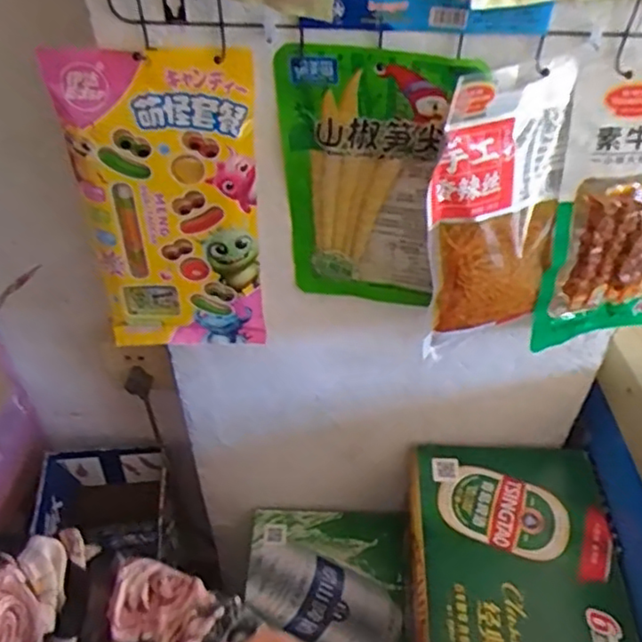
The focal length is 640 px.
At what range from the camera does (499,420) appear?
765 mm

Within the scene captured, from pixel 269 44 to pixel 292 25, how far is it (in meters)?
0.02

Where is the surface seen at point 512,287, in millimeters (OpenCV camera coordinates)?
(166, -29, 555)

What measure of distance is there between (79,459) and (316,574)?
41.9cm

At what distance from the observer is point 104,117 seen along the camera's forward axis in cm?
51.2

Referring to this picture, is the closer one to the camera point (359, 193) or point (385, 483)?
point (359, 193)

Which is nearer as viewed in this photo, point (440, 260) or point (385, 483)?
point (440, 260)

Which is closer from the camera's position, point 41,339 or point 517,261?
point 517,261

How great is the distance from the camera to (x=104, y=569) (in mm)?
388

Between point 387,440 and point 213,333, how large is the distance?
11.59 inches

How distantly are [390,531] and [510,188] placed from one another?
57.9cm

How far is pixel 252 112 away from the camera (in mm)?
503

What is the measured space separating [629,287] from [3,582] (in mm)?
544

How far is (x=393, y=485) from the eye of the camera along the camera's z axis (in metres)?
0.90

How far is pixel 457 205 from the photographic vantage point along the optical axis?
19.20 inches

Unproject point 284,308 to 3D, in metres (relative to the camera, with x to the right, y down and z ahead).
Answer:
(-0.037, -0.013, 0.658)

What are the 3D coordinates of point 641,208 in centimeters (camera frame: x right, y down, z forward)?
(25.9, -9.1, 51.6)

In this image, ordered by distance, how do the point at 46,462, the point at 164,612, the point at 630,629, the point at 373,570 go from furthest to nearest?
the point at 46,462, the point at 373,570, the point at 630,629, the point at 164,612

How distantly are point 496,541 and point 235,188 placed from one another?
1.567ft

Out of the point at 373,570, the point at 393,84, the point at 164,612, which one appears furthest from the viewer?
the point at 373,570

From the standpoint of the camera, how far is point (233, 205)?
0.55 m

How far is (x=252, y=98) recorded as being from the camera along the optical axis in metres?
0.49

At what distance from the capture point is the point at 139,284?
61.7 centimetres
